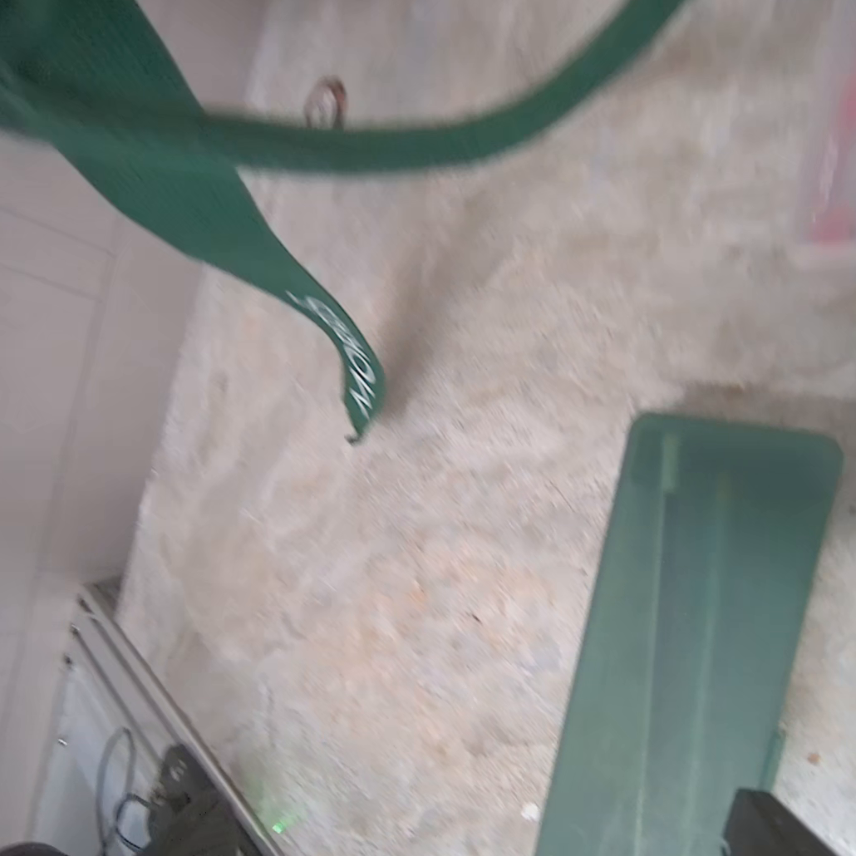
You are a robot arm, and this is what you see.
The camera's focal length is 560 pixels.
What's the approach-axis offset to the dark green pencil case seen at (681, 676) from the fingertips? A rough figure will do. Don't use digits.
eighty-eight millimetres

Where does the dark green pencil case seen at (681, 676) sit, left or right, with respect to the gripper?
right

